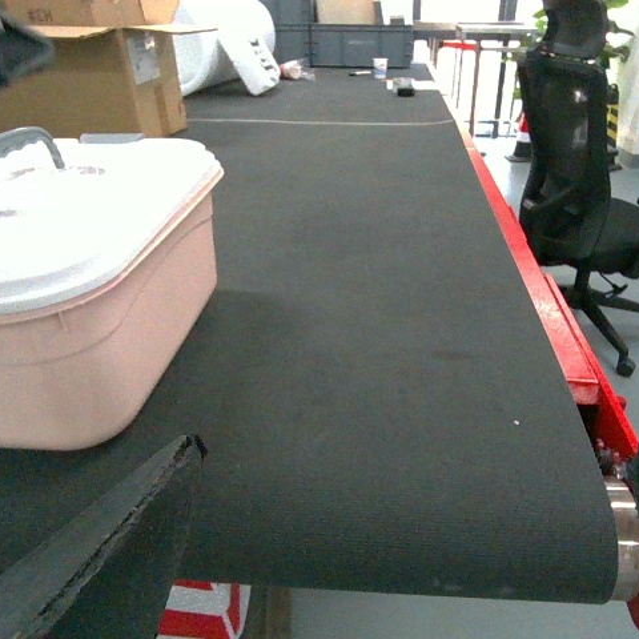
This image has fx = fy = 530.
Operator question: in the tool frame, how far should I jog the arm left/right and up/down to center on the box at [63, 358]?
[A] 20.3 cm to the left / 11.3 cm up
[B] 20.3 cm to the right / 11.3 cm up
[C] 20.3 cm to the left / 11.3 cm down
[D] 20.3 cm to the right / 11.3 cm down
C
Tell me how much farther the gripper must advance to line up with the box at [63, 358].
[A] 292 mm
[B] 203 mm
B
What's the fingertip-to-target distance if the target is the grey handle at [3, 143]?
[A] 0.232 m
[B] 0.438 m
B
